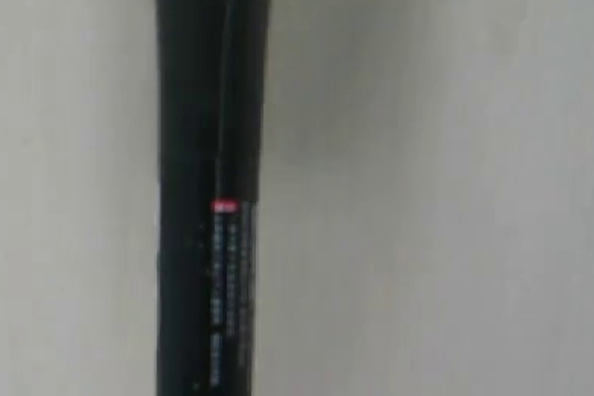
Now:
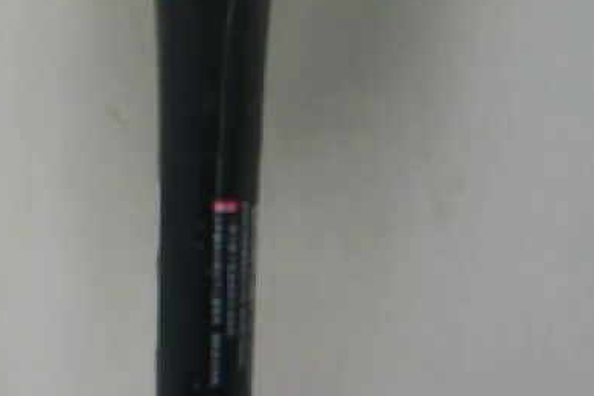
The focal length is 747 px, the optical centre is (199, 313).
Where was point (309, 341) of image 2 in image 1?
[358, 215]
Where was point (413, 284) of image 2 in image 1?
[470, 136]
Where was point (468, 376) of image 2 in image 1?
[534, 231]
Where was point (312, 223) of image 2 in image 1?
[357, 85]
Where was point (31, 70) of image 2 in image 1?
out of view
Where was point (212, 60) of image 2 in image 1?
moved
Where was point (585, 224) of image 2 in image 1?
out of view
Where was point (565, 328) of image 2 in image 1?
out of view
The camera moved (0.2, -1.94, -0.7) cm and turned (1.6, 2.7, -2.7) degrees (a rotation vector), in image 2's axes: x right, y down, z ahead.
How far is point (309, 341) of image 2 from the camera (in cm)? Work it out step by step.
Same point in image 1: (358, 215)
Lens distortion: small
With the camera's turn undone = (358, 215) rotated by (-1.6, -2.7, 2.7) degrees = (325, 244)
Shift in y = 244 − 341 = -97 px
Pixels from centre = 244 − 313 = -69 px
Depth = (focal length × move down − pixels from centre × move ahead) / shift = (747 × (-1.94) − (-69) × (-0.7)) / (-97) = (-1449.18 − 48.3) / (-97) = -1497.48 / (-97) = 15.4 cm
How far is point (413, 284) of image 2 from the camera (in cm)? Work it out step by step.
Same point in image 1: (470, 136)
Lens distortion: small
With the camera's turn undone = (470, 136) rotated by (-1.6, -2.7, 2.7) degrees = (437, 172)
Shift in y = 172 − 284 = -112 px
Pixels from centre = 172 − 313 = -141 px
Depth = (focal length × move down − pixels from centre × move ahead) / shift = (747 × (-1.94) − (-141) × (-0.7)) / (-112) = (-1449.18 − 98.7) / (-112) = -1547.88 / (-112) = 13.8 cm
